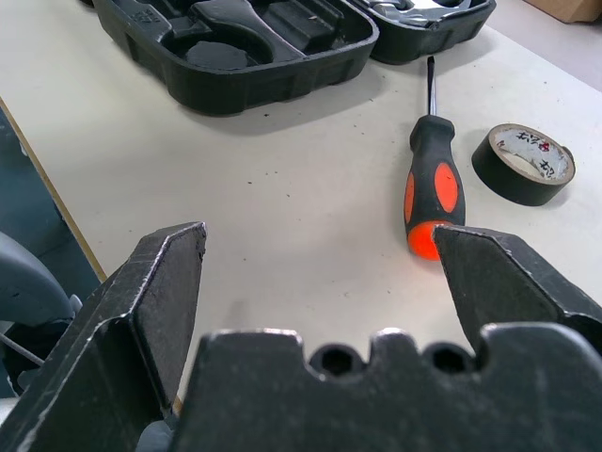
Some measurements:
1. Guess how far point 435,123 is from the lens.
19.6 cm
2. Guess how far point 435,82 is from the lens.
24.7 cm
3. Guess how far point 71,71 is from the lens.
19.4 cm
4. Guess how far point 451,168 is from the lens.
18.0 cm
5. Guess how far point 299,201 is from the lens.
16.9 cm
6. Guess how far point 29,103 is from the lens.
17.3 cm
